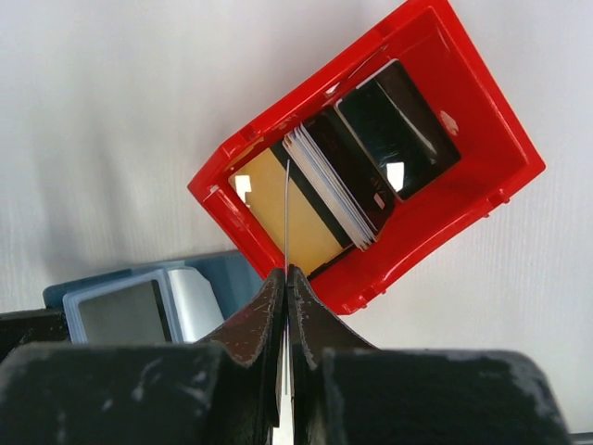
The 3D distance between the black card at 398,124 and the red bin at 426,233 comes to 9.0 cm.
Depth-wise, of the black card at 398,124 and the red bin at 426,233, the nearer is the red bin.
By my estimate, the spot at pixel 63,329 is 23.9 cm from the camera.
Seen from the camera, the spot at pixel 108,73 lies at a depth of 25.8 cm.
The gold card at 263,200 lies at roughly 24.1 cm from the camera.
The estimated distance from the gold card at 263,200 to the thin card at 287,213 is 1.8 cm.
Along the camera's viewing axis, the thin card at 287,213 is 24.4 cm out.
The spot at pixel 526,37 lies at a distance from the spot at pixel 277,51 of about 18.4 cm.
